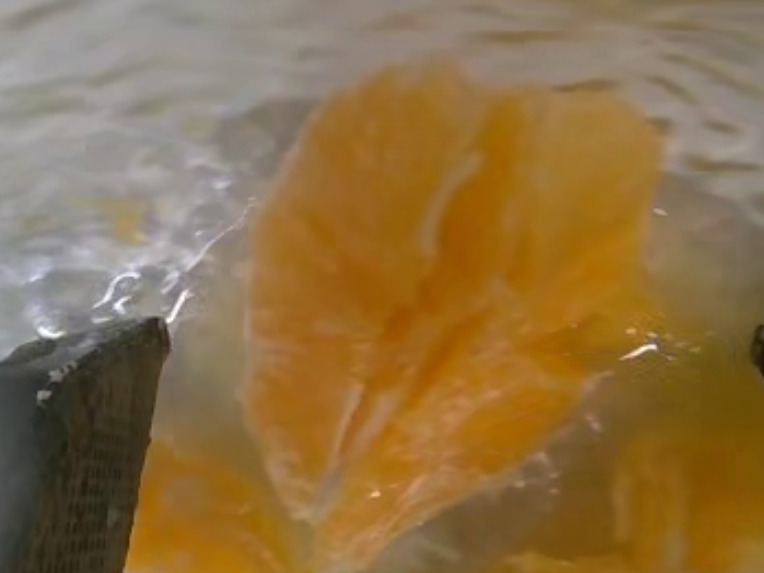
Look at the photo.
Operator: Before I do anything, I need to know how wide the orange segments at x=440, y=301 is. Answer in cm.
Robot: 3.9
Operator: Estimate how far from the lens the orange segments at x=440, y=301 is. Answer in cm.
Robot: 8.6
